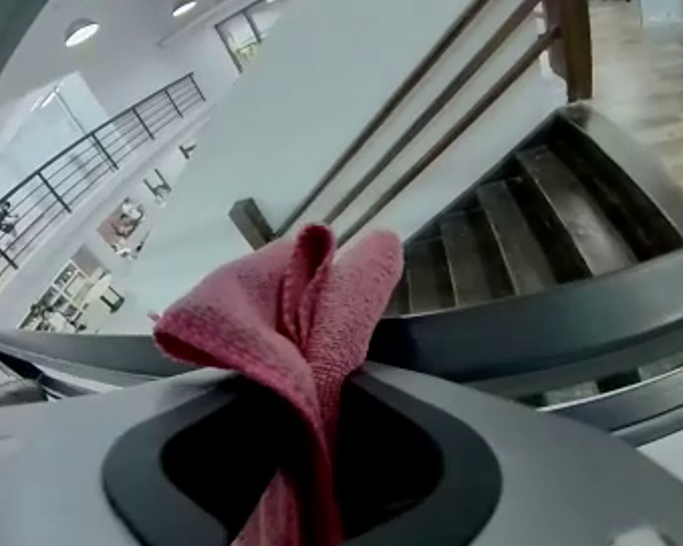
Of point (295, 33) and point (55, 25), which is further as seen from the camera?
point (55, 25)

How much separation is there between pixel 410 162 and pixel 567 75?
0.854 m

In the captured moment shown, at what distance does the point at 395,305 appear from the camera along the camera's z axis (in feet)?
5.483

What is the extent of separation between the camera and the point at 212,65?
584.3 centimetres

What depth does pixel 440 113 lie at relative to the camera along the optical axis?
1.277 metres

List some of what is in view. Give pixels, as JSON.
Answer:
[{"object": "cloth", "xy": [299, 297]}]

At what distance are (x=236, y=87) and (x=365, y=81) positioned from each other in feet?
2.157

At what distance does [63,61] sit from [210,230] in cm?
467.5

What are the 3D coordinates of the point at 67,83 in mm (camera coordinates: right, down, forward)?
(-4987, -3219, 3548)

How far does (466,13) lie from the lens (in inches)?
35.82

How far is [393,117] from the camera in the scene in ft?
4.326

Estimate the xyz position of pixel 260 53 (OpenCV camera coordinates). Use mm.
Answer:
(-369, -1015, 1152)

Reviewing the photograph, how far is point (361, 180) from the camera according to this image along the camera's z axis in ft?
5.230

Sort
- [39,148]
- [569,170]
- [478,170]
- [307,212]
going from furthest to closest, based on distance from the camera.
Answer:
[39,148], [307,212], [478,170], [569,170]

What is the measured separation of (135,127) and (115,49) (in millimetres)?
1655

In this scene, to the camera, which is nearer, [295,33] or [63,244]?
[295,33]

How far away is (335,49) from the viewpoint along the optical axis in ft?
3.652

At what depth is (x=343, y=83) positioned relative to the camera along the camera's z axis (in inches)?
48.38
